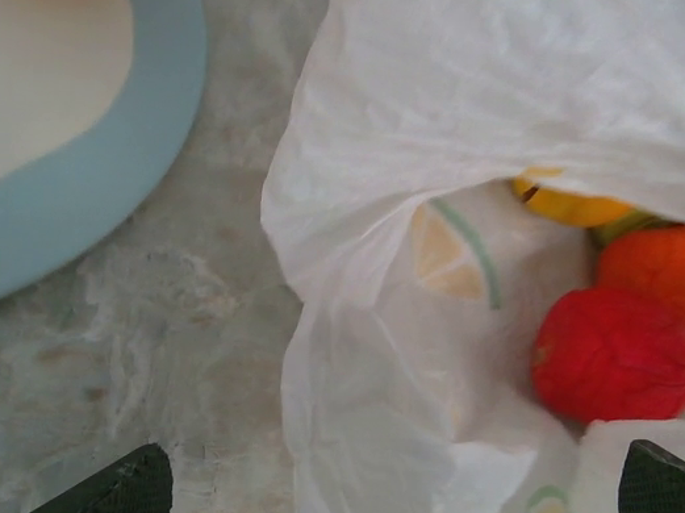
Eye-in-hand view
Pulling the red fruit at pixel <614, 354> toward the side edge of the photo it's closest to: right or left?
Answer:
right
In a list sorted by increasing x-coordinate, would an object exactly at the image centre come after or before the red fruit at pixel <614, 354>?
Answer:
before
To slide the pale round plate at pixel <49, 120> toward the centre of the photo, which side of it should you push on, right or left?
Answer:
left
